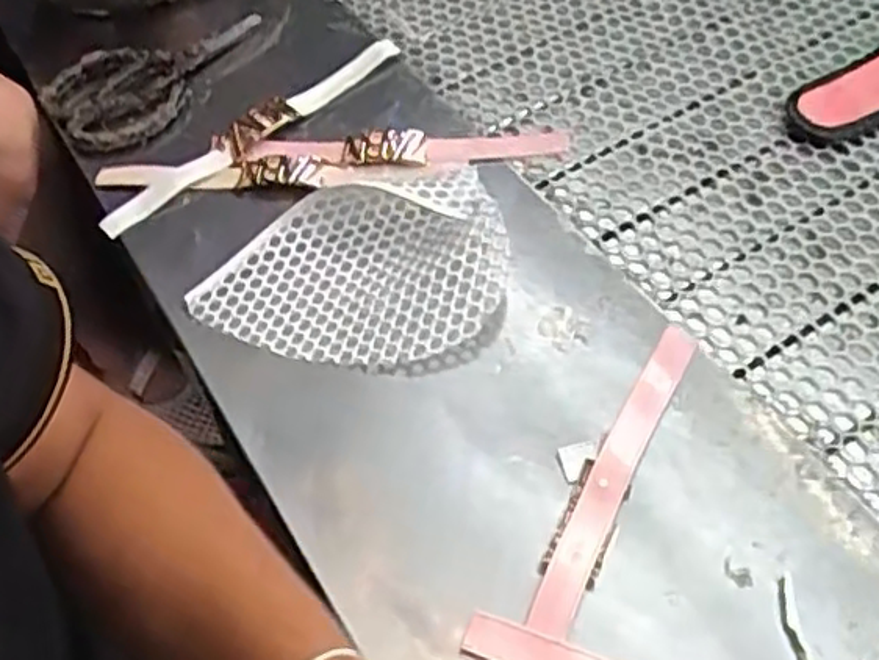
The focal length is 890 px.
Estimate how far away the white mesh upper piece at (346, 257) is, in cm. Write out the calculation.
Edges: (184, 304), (509, 259)
Physical size ≈ 20.2 cm
Size in the image = √((509 − 184)² + (304 − 259)²) = 328 px
Distance = focal length × physical size / size in the image = 890 × 20.2 / 328 = 54.8 cm
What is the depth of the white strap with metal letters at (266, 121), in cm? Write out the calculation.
Edges: (98, 226), (392, 41)
Physical size ≈ 25.2 cm
Size in the image = √((392 − 98)² + (226 − 41)²) = 347 px
Distance = focal length × physical size / size in the image = 890 × 25.2 / 347 = 64.6 cm
